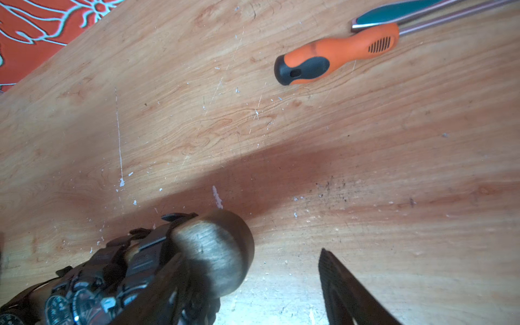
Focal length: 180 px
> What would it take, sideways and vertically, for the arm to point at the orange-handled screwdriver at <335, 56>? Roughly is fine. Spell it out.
three inches to the right and four inches up
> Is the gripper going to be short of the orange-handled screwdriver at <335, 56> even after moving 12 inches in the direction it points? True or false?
false
